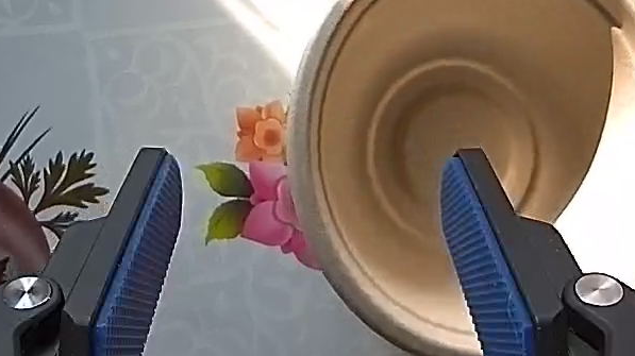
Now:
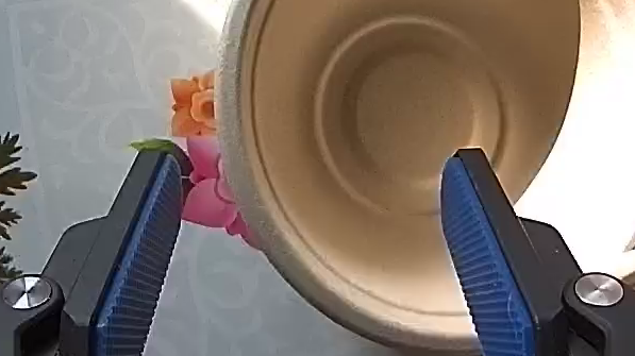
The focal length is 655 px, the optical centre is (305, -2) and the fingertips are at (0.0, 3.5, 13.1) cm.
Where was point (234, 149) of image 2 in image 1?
[303, 179]
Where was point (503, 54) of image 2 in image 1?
[541, 98]
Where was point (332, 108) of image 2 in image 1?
[383, 142]
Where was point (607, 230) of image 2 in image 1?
[624, 266]
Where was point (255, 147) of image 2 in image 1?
[320, 177]
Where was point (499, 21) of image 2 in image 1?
[539, 68]
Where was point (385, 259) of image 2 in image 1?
[424, 280]
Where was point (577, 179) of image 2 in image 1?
[599, 214]
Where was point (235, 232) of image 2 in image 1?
[289, 250]
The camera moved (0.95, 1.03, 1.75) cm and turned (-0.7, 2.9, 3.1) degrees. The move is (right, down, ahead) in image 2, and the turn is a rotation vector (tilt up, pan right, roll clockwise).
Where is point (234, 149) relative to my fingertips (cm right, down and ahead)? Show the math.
Same point in image 1: (303, 179)
Lens distortion: small
Corrected for the turn = (303, 179) rotated by (0.7, -2.9, -3.1) degrees = (279, 171)
Shift in x = 279 − 234 = 45 px
Pixels from centre = 279 − 305 = -26 px
Depth = (focal length × move right − pixels from centre × move ahead) ÷ shift = (655 × 0.95 − (-26) × 1.75) ÷ 45 = (622.25 − (-45.5)) ÷ 45 = 667.75 ÷ 45 = 14.8 cm
Right of the camera = (x − centre x) × depth ÷ focal length = (234 − 305) × 14.8 ÷ 655 = -1.6 cm
Down from the camera = (y − centre y) × depth ÷ focal length = (149 − (-2)) × 14.8 ÷ 655 = 3.4 cm
Offset = (right, down, depth) − fingertips = (-1.6, 3.4, 14.8) − (0.0, 3.5, 13.1) = (-1.6, -0.1, 1.7) cm
Between the fingers? no
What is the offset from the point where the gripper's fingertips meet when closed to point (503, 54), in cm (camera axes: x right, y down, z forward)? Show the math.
Same point in image 1: (541, 98)
Lens distortion: too large to triangulate
Depth by eye ≈ 21.5 cm
Right of the camera ≈ 6.8 cm
Down from the camera ≈ 1.9 cm
Offset = (right, down, depth) − fingertips = (6.8, 1.9, 21.5) − (0.0, 3.5, 13.1) = (6.8, -1.6, 8.4) cm
Between the fingers? no
